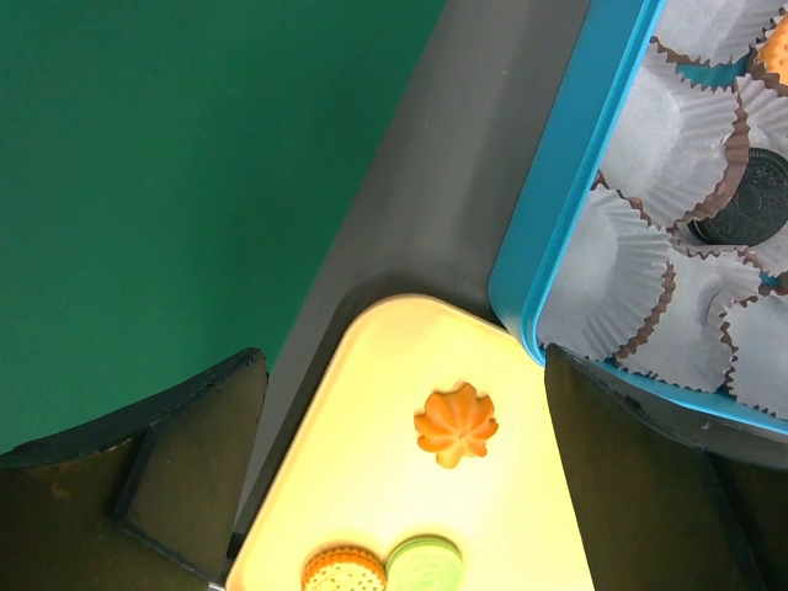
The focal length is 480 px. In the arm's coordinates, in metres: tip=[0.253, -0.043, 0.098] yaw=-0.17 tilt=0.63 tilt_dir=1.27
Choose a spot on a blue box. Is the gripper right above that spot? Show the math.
Blue box: at (613, 37)
Going straight down, the gripper lands at: (389, 297)
Offset right in the image: about 0.080 m
Offset up in the image: about 0.103 m
Image right, in the arm's axes = (cos(yaw), sin(yaw)) = (cos(-0.17), sin(-0.17)) = (0.986, -0.169)
Image up, in the arm's axes = (-sin(yaw), cos(yaw)) = (0.169, 0.986)
Move = offset right * image right + offset up * image up = 0.080 * (0.986, -0.169) + 0.103 * (0.169, 0.986) = (0.096, 0.088) m
New position = tip + move = (0.253, -0.043) + (0.096, 0.088) = (0.349, 0.045) m
Length of the move = sqrt(0.096^2 + 0.088^2) = 0.130 m
Lined up (within 0.02 m)? 0.130 >= 0.02, so no
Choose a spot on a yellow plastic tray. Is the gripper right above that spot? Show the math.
Yellow plastic tray: at (357, 483)
Going straight down, the gripper lands at: (389, 297)
Offset right in the image: about -0.017 m
Offset up in the image: about -0.105 m
Image right, in the arm's axes = (cos(yaw), sin(yaw)) = (cos(-0.17), sin(-0.17)) = (0.986, -0.169)
Image up, in the arm's axes = (-sin(yaw), cos(yaw)) = (0.169, 0.986)
Move = offset right * image right + offset up * image up = -0.017 * (0.986, -0.169) + (-0.105) * (0.169, 0.986) = (-0.035, -0.101) m
New position = tip + move = (0.253, -0.043) + (-0.035, -0.101) = (0.218, -0.144) m
Length of the move = sqrt((-0.035)^2 + (-0.101)^2) = 0.107 m
Lined up (within 0.02 m)? 0.107 >= 0.02, so no
